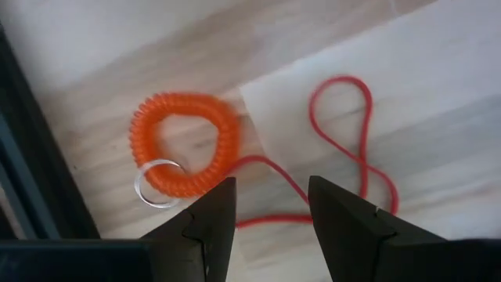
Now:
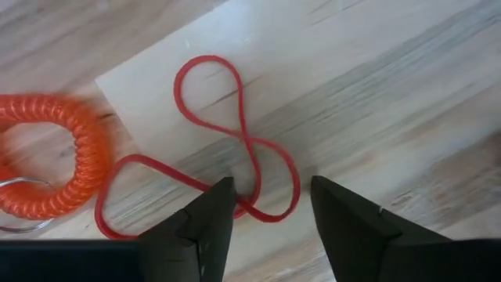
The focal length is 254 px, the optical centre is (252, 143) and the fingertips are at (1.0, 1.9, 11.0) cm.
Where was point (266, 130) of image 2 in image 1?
[380, 149]
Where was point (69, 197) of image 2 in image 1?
[204, 182]
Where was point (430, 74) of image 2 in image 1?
out of view
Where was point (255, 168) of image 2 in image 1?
[362, 183]
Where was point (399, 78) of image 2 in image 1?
out of view
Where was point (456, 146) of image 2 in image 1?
out of view
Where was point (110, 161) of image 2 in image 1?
[237, 157]
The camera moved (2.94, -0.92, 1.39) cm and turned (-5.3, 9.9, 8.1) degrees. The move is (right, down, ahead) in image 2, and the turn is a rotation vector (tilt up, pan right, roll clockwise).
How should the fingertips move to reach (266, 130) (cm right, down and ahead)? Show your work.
Same point in image 1: (380, 149)
Lens distortion: small
Without the rotation = (380, 149) rotated by (5.3, -9.9, -8.1) degrees = (327, 112)
Disparity in x = 327 − 266 = 61 px
Pixels from centre = 327 − 252 = 75 px
Depth = (focal length × move right − pixels from centre × move ahead) / disparity = (254 × 2.94 − 75 × 1.39) / 61 = (746.76 − 104.25) / 61 = 642.51 / 61 = 10.5 cm
Right of the camera = (x − centre x) × depth / focal length = (266 − 252) × 10.5 / 254 = 0.6 cm
Down from the camera = (y − centre y) × depth / focal length = (130 − 143) × 10.5 / 254 = -0.5 cm
From the fingertips = (right, down, depth) − fingertips = (0.6, -0.5, 10.5) − (1.0, 1.9, 11.0) = (-0.4, -2.4, -0.5) cm
Would closing now pinch that exact spot? no
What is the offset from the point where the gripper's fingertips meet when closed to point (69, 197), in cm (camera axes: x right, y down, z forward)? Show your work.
Same point in image 1: (204, 182)
Lens distortion: small
Without the rotation = (204, 182) rotated by (5.3, -9.9, -8.1) degrees = (162, 169)
Disparity in x = 162 − 69 = 93 px
Pixels from centre = 162 − 252 = -90 px
Depth = (focal length × move right − pixels from centre × move ahead) / disparity = (254 × 2.94 − (-90) × 1.39) / 93 = (746.76 − (-125.1)) / 93 = 871.86 / 93 = 9.4 cm
Right of the camera = (x − centre x) × depth / focal length = (69 − 252) × 9.4 / 254 = -6.8 cm
Down from the camera = (y − centre y) × depth / focal length = (197 − 143) × 9.4 / 254 = 2.0 cm
From the fingertips = (right, down, depth) − fingertips = (-6.8, 2.0, 9.4) − (1.0, 1.9, 11.0) = (-7.8, 0.1, -1.6) cm
Would closing now pinch that exact spot? no
